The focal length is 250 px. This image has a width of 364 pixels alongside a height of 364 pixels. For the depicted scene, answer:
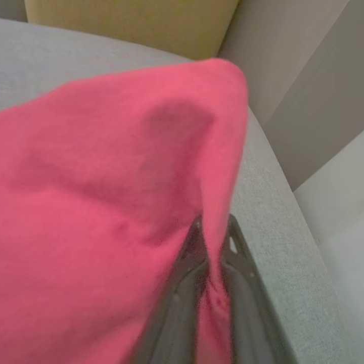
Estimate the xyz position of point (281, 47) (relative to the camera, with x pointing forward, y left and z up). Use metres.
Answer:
(0.341, -0.136, 0.185)

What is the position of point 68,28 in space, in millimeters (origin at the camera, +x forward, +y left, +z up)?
(386, 161, 218)

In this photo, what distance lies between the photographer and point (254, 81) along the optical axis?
0.399 meters

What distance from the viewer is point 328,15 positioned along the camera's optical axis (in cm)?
27.3

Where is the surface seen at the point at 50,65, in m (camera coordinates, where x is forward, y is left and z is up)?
(0.250, 0.120, 0.107)

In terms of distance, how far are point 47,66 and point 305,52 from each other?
0.287 meters

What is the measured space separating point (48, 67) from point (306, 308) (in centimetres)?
30.0

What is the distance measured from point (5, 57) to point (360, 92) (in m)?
0.439

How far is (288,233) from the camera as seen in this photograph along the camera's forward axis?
21.2 centimetres

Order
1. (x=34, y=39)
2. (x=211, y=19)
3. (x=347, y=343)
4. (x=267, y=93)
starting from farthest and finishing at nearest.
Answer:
(x=211, y=19)
(x=267, y=93)
(x=34, y=39)
(x=347, y=343)

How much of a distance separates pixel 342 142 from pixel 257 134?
276mm

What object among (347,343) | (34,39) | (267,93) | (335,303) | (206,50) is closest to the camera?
(347,343)

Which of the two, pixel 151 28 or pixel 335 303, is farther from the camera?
pixel 151 28

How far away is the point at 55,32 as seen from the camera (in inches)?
11.70

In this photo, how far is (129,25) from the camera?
0.391m

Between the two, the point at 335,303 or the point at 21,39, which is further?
the point at 21,39

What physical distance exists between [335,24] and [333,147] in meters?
0.257

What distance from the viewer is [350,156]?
459mm

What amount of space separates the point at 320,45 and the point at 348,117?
17.0 centimetres

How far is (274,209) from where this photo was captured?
0.739 feet

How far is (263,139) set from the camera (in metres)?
0.297

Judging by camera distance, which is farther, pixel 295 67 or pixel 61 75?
pixel 295 67

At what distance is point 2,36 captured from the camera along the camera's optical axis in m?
0.258
